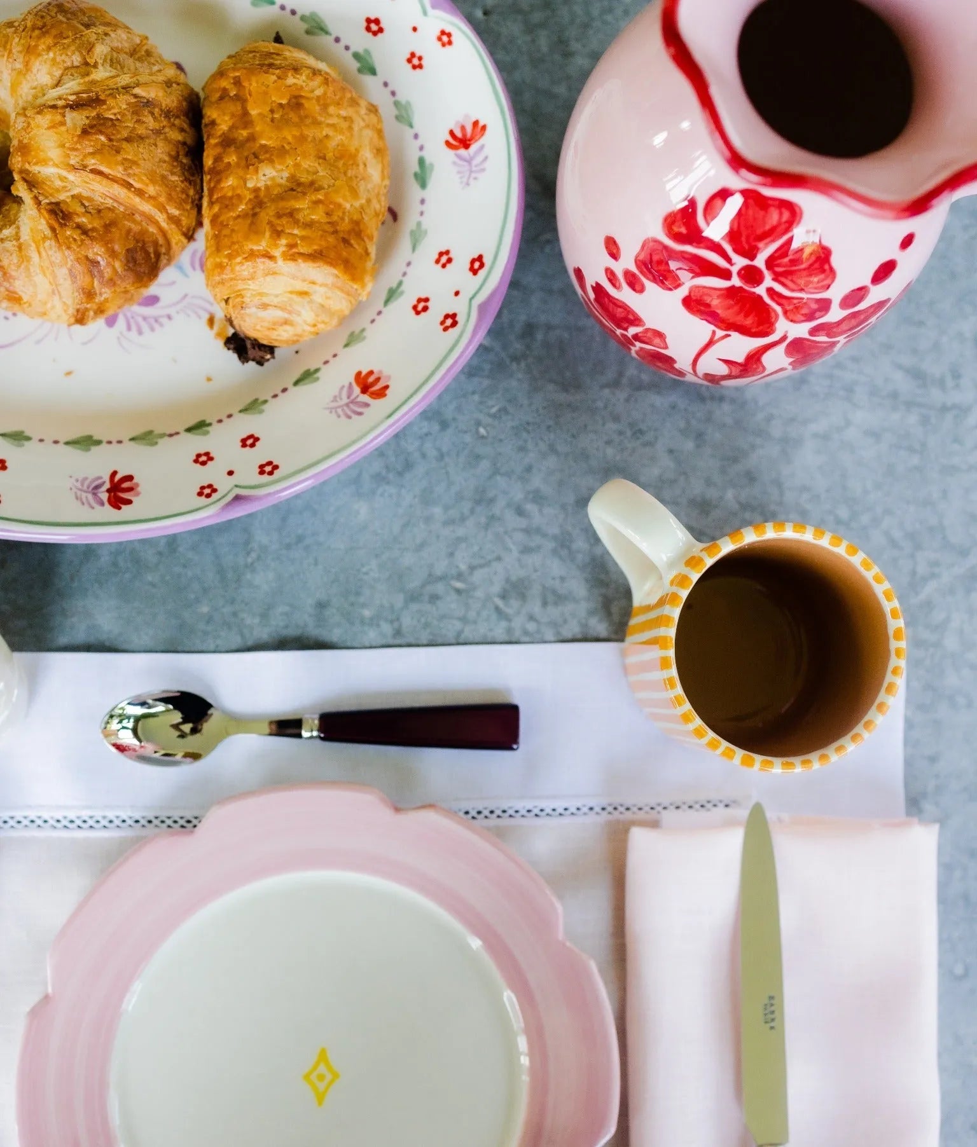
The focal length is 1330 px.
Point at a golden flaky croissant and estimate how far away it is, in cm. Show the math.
Pixel: (288, 192)
Endpoints: (282, 44), (295, 342)
Size in the image = √((295 − 282)² + (342 − 44)²) = 298 px
True size ≈ 10.0 cm
Depth = focal length × true size ÷ size in the image = 1330 × 10.0 ÷ 298 = 44.6 cm
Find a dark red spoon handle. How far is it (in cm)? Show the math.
Pixel: (417, 726)
Endpoints: (272, 728), (518, 726)
Size in the image = √((518 − 272)² + (728 − 726)²) = 246 px
True size ≈ 8.6 cm
Depth = focal length × true size ÷ size in the image = 1330 × 8.6 ÷ 246 = 46.5 cm
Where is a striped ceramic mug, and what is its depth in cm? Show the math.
Pixel: (754, 634)
Endpoints: (589, 513), (883, 714)
Size in the image = √((883 − 589)² + (714 − 513)²) = 356 px
True size ≈ 11.9 cm
Depth = focal length × true size ÷ size in the image = 1330 × 11.9 ÷ 356 = 44.5 cm
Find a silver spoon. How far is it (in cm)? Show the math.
Pixel: (209, 727)
Endpoints: (102, 727), (516, 727)
Size in the image = 516 − 102 = 414 px
True size ≈ 14.4 cm
Depth = focal length × true size ÷ size in the image = 1330 × 14.4 ÷ 414 = 46.3 cm
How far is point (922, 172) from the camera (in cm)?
35.5
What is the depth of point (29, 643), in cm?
47.2
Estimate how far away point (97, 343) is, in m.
0.48
